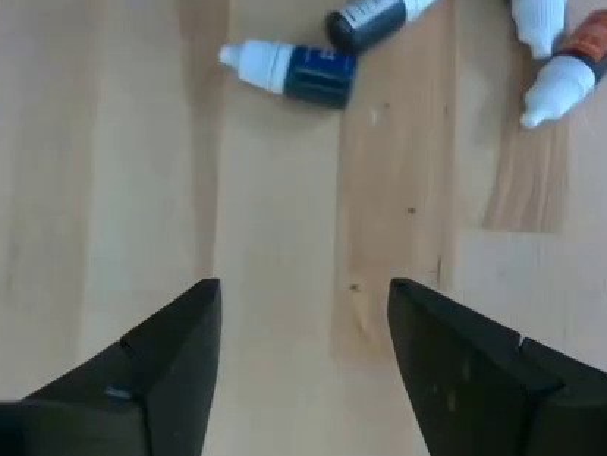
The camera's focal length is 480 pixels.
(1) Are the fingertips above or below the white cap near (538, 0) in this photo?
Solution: below
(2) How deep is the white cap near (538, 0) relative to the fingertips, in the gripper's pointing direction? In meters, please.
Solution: approximately 0.090 meters
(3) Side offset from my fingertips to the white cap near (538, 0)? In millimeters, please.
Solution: 86 millimeters to the right
